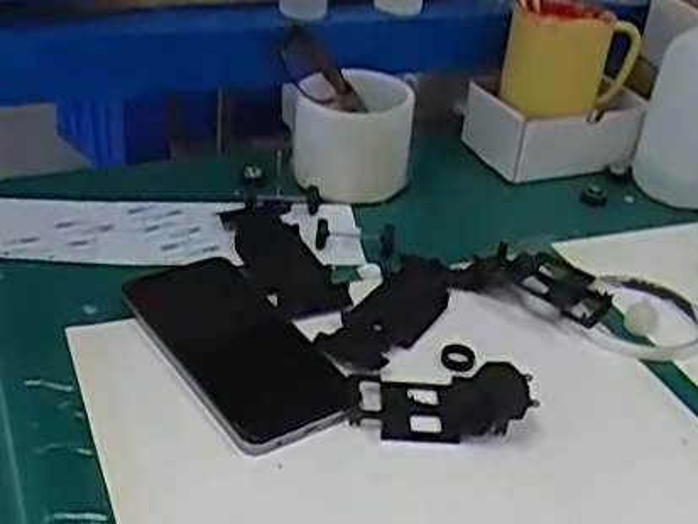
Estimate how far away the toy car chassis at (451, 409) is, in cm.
51.2
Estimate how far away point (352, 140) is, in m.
0.678
